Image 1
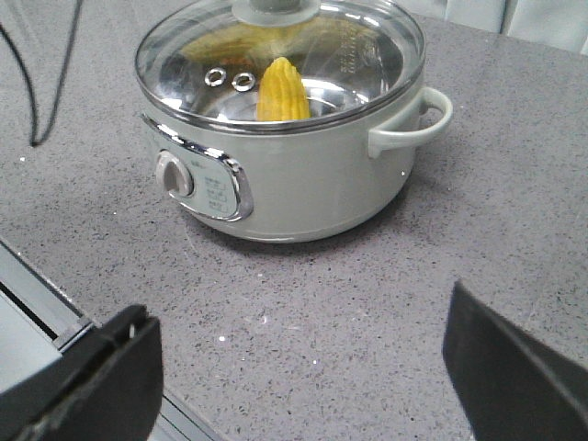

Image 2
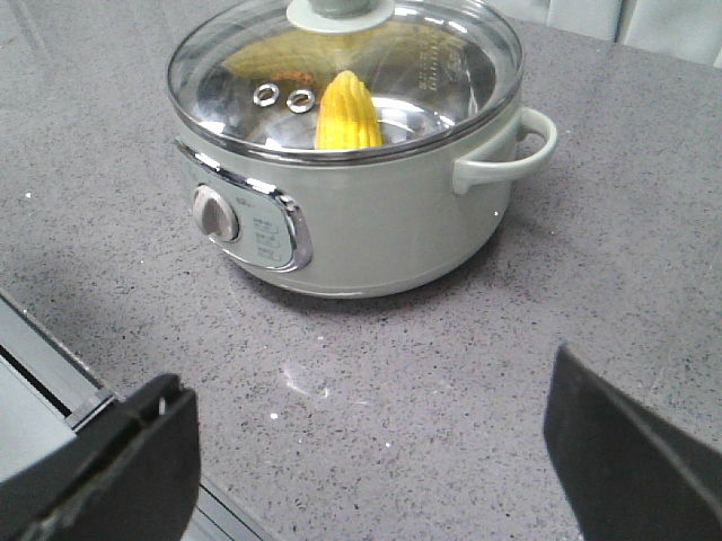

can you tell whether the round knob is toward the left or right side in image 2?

Left

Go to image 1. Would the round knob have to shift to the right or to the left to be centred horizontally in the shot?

Right

